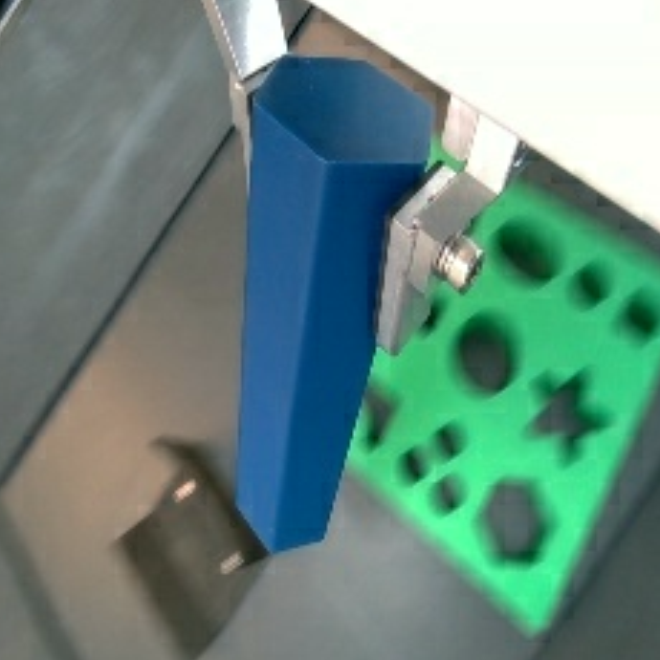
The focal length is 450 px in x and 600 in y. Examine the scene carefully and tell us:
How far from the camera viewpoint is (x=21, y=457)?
522 millimetres

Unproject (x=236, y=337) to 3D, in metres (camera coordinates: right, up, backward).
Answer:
(-0.102, -0.006, -0.485)

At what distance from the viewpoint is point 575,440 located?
1.179ft

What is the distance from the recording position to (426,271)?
0.115m

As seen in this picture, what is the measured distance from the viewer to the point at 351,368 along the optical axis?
0.154m

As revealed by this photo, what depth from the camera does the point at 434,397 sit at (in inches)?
14.91

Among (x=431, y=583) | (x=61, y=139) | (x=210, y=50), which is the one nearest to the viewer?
(x=431, y=583)

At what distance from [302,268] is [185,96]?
1.469 feet

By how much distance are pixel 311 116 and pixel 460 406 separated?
290mm

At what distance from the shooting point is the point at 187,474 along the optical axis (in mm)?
408

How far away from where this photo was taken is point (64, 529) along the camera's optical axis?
492mm

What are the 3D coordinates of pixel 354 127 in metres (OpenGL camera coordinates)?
(0.007, 0.041, -0.122)

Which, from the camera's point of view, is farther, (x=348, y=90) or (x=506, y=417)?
(x=506, y=417)

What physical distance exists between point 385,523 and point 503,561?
10.3cm

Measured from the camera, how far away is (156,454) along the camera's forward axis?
0.482 meters

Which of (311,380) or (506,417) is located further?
(506,417)

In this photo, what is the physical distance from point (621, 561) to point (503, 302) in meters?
0.179

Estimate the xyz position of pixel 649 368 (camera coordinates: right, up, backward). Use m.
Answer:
(0.244, -0.022, -0.347)

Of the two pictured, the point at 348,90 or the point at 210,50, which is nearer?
the point at 348,90

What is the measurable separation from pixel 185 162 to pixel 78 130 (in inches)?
4.42

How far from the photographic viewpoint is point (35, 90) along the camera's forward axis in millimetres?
456

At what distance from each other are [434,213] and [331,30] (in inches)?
18.89

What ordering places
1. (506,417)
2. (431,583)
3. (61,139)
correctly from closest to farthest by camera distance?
(506,417) < (431,583) < (61,139)
